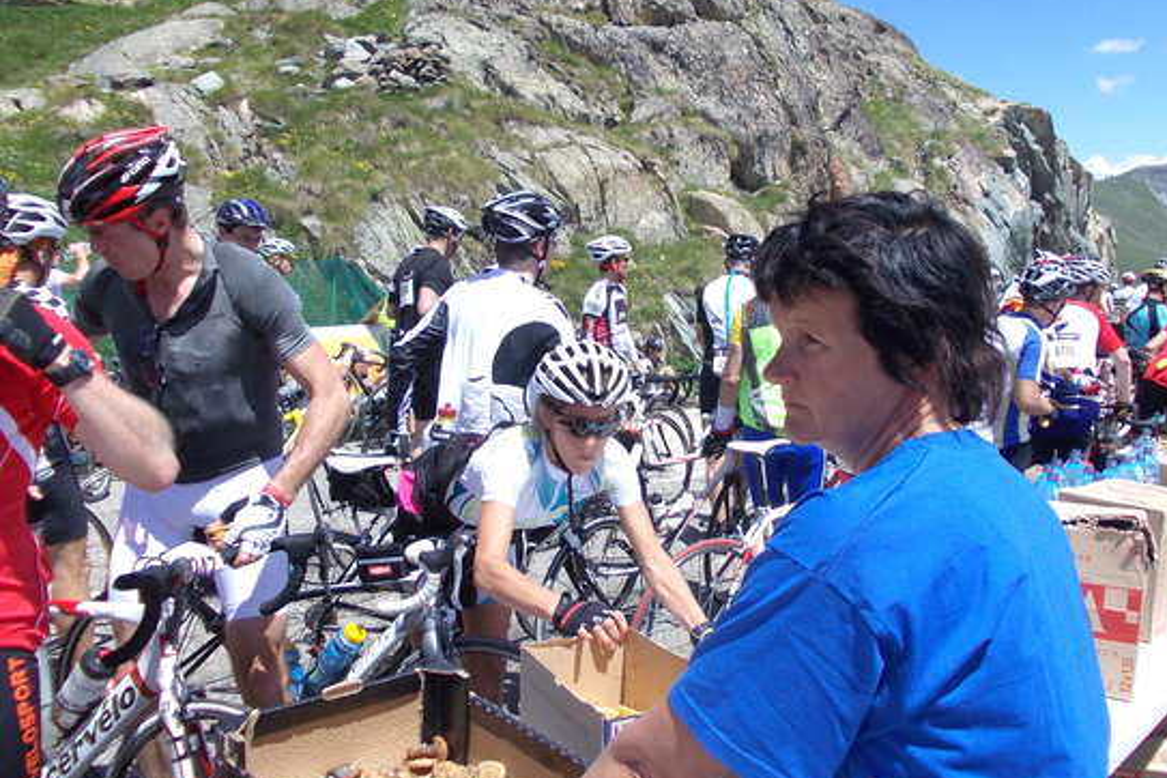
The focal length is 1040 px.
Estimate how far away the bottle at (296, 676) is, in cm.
287.0
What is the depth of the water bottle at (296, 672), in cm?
287.0
